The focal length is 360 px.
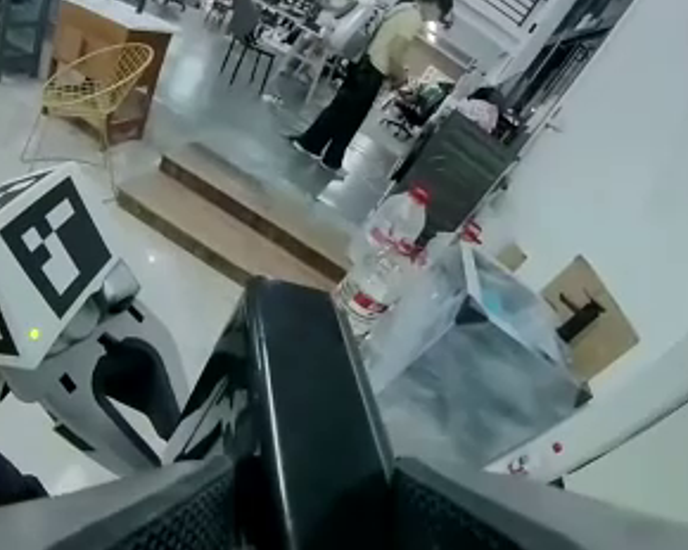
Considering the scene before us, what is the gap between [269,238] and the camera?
76.51 inches

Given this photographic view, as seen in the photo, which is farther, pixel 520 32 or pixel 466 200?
pixel 520 32

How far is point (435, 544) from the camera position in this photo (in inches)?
3.20

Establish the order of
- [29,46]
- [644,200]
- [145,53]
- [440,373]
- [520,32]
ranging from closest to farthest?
[440,373] → [644,200] → [145,53] → [29,46] → [520,32]

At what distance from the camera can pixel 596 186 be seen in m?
1.624

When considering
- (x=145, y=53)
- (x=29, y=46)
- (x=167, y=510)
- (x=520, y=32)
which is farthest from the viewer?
(x=520, y=32)

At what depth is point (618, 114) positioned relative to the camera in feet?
5.671

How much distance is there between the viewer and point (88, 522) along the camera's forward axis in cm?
5.5

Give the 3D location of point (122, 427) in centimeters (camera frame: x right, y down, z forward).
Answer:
(-13.3, 9.3, 18.3)

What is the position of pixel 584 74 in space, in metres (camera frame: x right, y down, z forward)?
(1.980, -1.636, 2.469)

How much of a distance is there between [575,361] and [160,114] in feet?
9.473

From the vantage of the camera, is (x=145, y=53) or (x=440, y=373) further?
(x=145, y=53)

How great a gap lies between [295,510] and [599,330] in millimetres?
1345

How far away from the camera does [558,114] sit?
255.9 centimetres

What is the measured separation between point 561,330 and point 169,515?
1355 mm

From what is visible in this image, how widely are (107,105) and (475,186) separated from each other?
2162mm

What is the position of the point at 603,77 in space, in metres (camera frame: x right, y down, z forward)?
(1.857, -1.407, 2.106)

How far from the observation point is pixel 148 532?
6.1cm

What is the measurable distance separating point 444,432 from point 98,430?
1.182 meters

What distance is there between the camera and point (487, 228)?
219.1 centimetres

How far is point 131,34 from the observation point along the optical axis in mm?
1537

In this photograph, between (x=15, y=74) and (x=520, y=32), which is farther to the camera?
(x=520, y=32)

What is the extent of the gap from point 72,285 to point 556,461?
4.684 ft
